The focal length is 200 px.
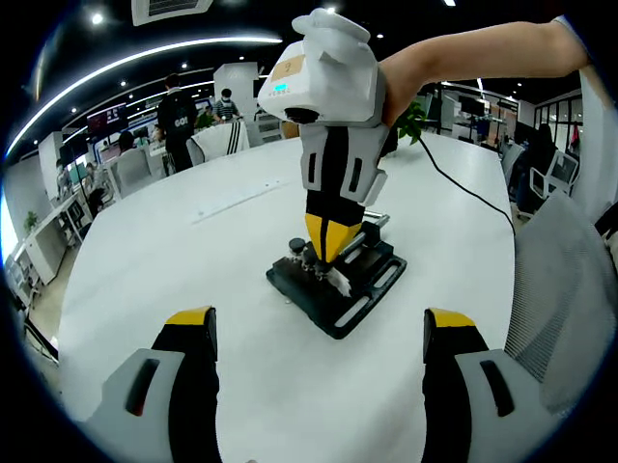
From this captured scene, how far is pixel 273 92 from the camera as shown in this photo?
0.323ft

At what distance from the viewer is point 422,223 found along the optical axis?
362mm

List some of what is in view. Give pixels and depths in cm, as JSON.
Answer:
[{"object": "vise", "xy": [352, 299], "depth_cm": 22.8}]

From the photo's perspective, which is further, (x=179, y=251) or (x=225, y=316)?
(x=179, y=251)

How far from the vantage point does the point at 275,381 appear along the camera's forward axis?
15.1 centimetres

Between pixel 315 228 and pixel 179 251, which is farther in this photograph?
pixel 179 251

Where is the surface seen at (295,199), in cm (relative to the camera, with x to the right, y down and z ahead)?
(-4.7, -6.0, 47.4)

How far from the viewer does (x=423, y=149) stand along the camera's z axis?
37.36 inches

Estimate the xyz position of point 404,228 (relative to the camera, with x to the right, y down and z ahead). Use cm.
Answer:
(16.3, 0.7, 35.3)

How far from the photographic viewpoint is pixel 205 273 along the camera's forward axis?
27.9cm

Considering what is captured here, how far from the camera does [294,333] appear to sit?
7.85 inches

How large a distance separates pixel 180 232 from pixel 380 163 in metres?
0.668

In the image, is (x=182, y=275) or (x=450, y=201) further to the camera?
(x=450, y=201)

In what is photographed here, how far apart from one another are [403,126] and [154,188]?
1.078m

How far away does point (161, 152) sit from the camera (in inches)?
84.36

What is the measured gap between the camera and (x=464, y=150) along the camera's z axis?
3.209 feet

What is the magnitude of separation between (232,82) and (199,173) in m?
4.949

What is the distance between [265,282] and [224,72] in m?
5.704
